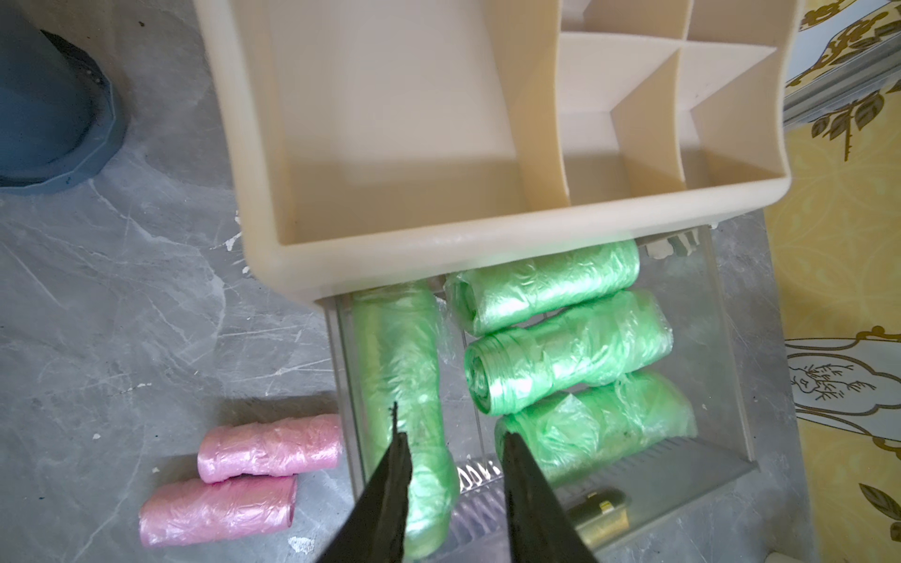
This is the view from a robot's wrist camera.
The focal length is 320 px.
If the green roll at [495, 296] were picked up and set down at the pink roll at [192, 511], which way would it have moved across the image: left or right?
Left.
As seen in this image, should the gripper go down or up to line up with the green roll at [495, 296]?
Up.
The pink roll at [192, 511] is fixed. To meet it, should the green roll at [495, 296] go farther from the camera or closer to the camera? Reply with one of those two words.
Farther.
Which vertical direction, in this photo, should the gripper move to close the distance between itself and the pink roll at [192, 511]?
Down.
